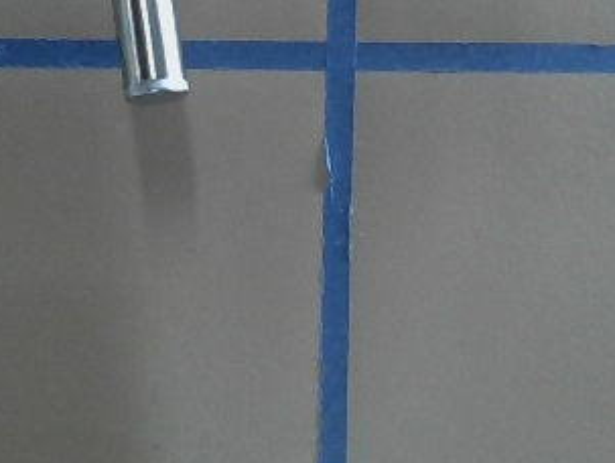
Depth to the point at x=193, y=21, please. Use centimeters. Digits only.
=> 32.2
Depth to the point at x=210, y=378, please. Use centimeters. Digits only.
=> 33.2
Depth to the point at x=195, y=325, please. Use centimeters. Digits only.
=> 33.0
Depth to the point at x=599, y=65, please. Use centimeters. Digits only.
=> 33.3
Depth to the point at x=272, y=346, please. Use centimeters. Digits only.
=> 33.3
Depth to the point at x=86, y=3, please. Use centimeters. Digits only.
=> 31.9
